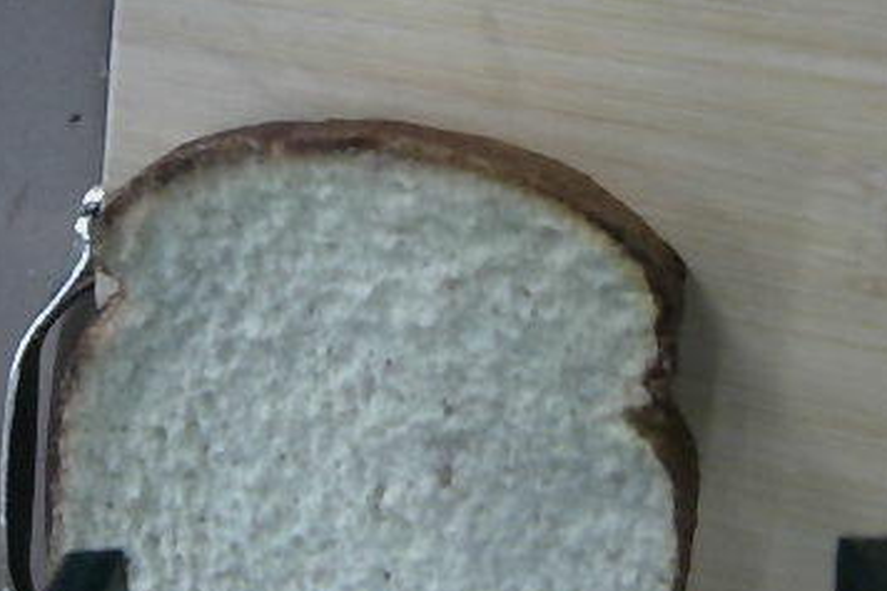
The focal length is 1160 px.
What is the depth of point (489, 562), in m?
0.173
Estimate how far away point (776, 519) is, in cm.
17.4
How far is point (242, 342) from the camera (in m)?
0.179
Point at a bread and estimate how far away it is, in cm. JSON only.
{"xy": [369, 425], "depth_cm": 17.5}
